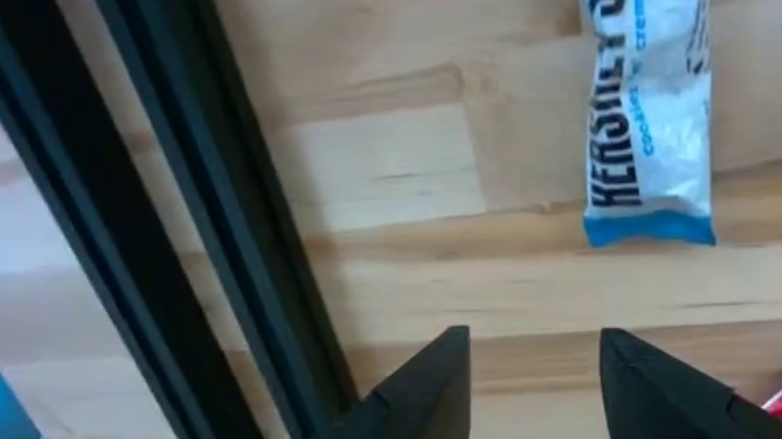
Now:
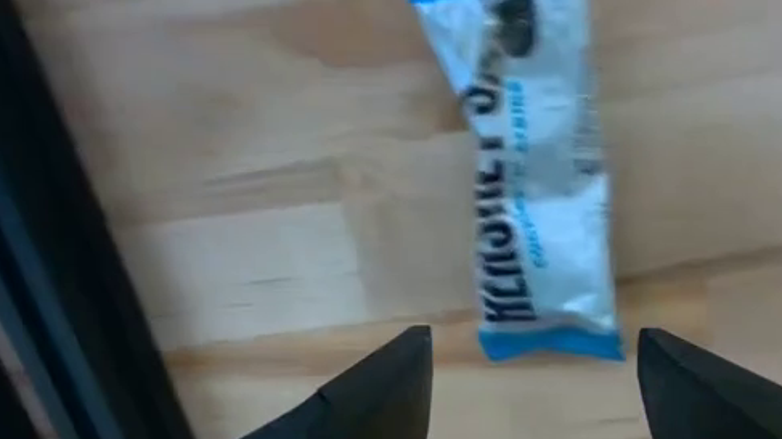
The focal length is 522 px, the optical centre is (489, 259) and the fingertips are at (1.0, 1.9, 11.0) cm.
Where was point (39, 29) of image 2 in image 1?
out of view
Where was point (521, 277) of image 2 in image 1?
[631, 164]
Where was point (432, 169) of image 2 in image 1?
[548, 72]
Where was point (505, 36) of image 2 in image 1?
out of view
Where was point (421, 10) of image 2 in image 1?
out of view
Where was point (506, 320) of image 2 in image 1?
[613, 205]
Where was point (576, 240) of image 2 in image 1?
[682, 132]
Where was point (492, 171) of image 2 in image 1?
[612, 67]
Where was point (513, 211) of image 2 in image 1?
[628, 105]
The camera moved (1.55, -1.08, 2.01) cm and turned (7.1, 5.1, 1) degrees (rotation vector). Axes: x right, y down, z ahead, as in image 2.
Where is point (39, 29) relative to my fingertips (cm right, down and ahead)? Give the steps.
In image 1: out of view, so can't triangulate
Depth by eye ≈ 12.5 cm
Right of the camera ≈ -10.9 cm
Down from the camera ≈ -5.6 cm
Offset = (right, down, depth) - fingertips = (-10.9, -5.6, 12.5) - (1.0, 1.9, 11.0) = (-11.9, -7.5, 1.5) cm
Would the fingertips close on that exact spot? no
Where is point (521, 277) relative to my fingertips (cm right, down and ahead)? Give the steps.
In image 1: (631, 164)
Lens distortion: small
Corrected for the turn = (631, 164) rotated by (-7.1, -5.1, -1) degrees = (579, 229)
Disparity in x = 579 - 521 = 58 px
Pixels from centre = 579 - 489 = 90 px
Depth = (focal length * move right - pixels from centre * move ahead) / disparity = (522 * 1.55 - 90 * 2.01) / 58 = (809.1 - 180.9) / 58 = 628.2 / 58 = 10.8 cm
Right of the camera = (x - centre x) * depth / focal length = (521 - 489) * 10.8 / 522 = 0.7 cm
Down from the camera = (y - centre y) * depth / focal length = (277 - 259) * 10.8 / 522 = 0.4 cm
Offset = (right, down, depth) - fingertips = (0.7, 0.4, 10.8) - (1.0, 1.9, 11.0) = (-0.3, -1.5, -0.2) cm
Would the fingertips close on that exact spot? maybe
